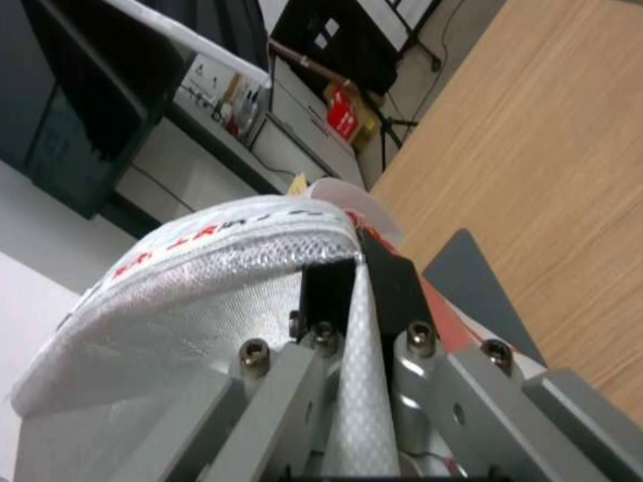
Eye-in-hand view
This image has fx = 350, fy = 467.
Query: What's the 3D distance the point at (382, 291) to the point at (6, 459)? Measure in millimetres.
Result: 826 millimetres
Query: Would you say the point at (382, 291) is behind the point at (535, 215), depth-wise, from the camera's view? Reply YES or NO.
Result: NO
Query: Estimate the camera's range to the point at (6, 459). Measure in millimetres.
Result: 631 millimetres
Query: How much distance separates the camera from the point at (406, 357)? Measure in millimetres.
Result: 95 millimetres
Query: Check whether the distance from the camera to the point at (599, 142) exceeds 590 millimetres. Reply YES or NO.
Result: NO
